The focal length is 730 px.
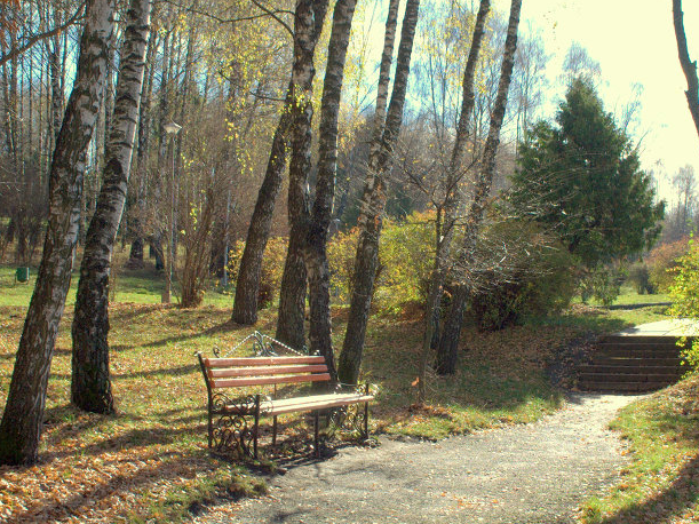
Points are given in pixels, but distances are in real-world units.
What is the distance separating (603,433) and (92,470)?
7.79m

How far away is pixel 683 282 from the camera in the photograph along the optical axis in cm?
1351

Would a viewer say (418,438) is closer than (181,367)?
Yes

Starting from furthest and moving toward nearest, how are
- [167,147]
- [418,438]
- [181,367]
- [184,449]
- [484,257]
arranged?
1. [167,147]
2. [484,257]
3. [181,367]
4. [418,438]
5. [184,449]

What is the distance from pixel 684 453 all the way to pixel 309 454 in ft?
16.4

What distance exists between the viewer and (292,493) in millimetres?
7007

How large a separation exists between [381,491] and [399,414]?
400cm

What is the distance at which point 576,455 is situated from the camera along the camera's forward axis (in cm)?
947

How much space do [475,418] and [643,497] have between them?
14.1 feet

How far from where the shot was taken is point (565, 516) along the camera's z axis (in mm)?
6786

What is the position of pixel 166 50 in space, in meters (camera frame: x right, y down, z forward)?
(-6.52, -7.57, 26.39)

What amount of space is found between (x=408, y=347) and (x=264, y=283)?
203 inches

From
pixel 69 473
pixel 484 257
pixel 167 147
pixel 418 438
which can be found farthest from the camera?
pixel 167 147

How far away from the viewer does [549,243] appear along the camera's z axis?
1841cm

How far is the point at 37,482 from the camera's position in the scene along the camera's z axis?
5.94 meters

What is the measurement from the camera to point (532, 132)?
24.0 m

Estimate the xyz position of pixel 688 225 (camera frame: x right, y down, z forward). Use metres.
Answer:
(29.51, -3.15, 62.09)

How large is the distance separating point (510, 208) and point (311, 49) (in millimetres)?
7023

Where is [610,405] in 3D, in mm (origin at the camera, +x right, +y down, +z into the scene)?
(5025, 2755, 13896)

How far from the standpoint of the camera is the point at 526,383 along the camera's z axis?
49.7ft

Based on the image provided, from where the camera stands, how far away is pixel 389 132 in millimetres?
11442

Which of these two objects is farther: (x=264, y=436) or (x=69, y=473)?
(x=264, y=436)
